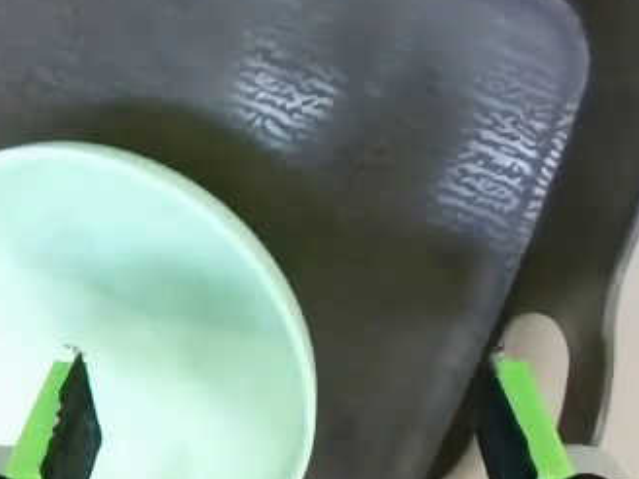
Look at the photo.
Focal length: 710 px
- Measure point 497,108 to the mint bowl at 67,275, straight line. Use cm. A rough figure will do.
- Roughly 12 cm in a straight line.
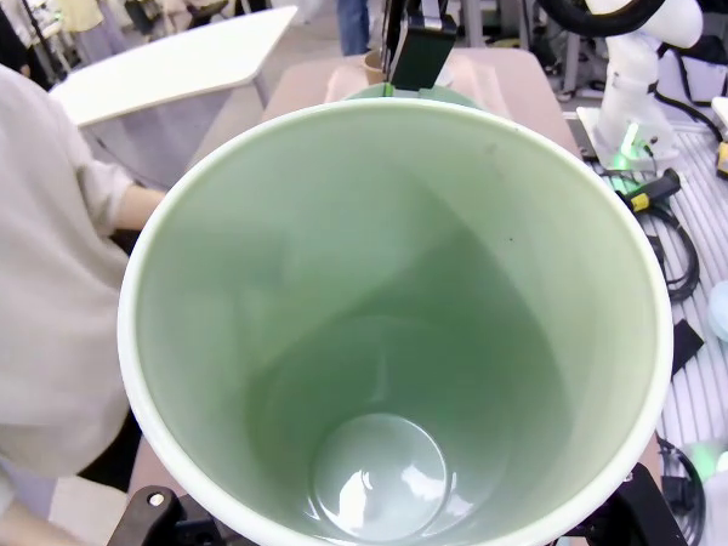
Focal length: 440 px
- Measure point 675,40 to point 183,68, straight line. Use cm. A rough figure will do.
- Roughly 135 cm in a straight line.
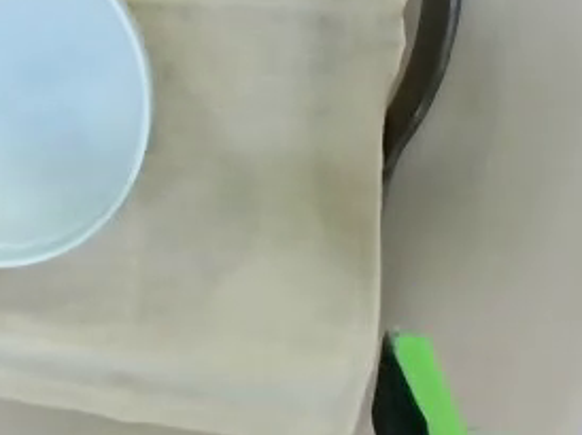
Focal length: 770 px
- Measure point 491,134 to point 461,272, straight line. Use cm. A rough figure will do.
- Roughly 6 cm in a straight line.
